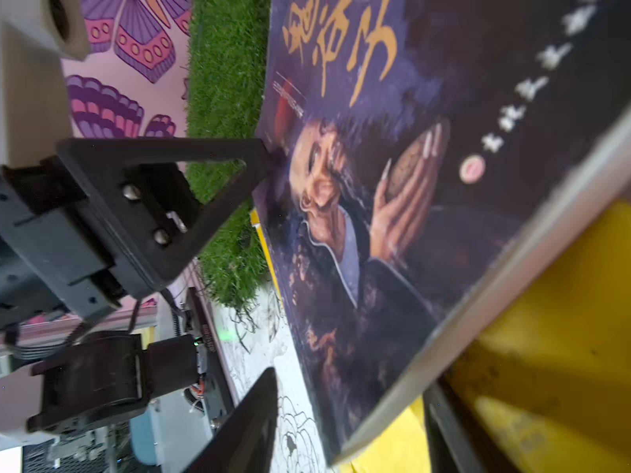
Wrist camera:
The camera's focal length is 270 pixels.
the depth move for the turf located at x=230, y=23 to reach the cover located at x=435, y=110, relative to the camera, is closer
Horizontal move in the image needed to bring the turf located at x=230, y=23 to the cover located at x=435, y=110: right.
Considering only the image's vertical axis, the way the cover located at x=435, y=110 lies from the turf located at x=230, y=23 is down.
